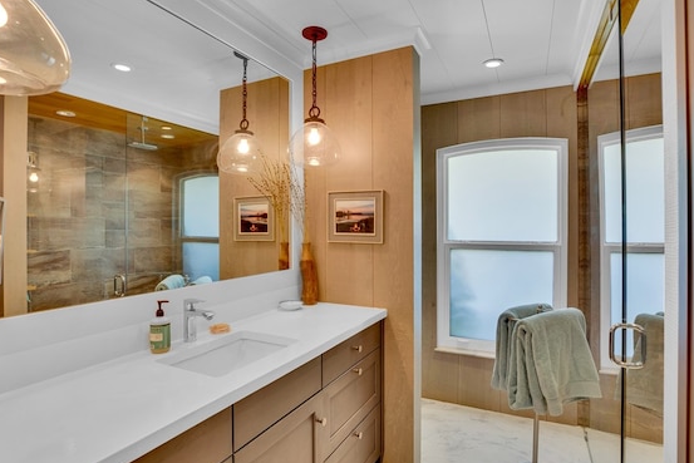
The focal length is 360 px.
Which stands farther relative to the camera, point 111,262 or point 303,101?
point 303,101

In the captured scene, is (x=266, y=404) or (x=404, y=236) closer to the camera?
(x=266, y=404)

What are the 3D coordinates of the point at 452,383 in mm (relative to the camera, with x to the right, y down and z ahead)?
(858, 1235, 2977)

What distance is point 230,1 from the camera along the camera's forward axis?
1778 millimetres

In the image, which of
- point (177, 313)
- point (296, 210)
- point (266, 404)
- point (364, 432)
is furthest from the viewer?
point (296, 210)

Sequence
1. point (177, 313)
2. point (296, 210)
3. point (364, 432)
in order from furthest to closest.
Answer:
point (296, 210) > point (364, 432) > point (177, 313)

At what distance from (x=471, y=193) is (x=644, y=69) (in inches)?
68.9

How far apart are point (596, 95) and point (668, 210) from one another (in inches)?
58.2

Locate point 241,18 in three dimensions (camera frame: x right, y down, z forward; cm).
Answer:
(-56, -112, 190)

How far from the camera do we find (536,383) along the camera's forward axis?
191 cm

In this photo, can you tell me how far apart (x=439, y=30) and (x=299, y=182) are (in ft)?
4.06

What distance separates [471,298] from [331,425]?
172 centimetres

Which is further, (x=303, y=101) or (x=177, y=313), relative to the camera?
(x=303, y=101)

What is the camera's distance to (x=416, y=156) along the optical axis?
2181 millimetres

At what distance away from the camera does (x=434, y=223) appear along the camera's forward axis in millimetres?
3064

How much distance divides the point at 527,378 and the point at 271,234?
163cm

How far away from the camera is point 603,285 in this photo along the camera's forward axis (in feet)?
6.61

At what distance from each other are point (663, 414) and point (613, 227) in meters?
0.97

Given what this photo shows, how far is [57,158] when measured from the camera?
1.22 metres

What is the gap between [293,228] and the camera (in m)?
2.40

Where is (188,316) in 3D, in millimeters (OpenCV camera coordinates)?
(-684, 369, 1581)

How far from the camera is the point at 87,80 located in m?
1.31

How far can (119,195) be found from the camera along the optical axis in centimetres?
140
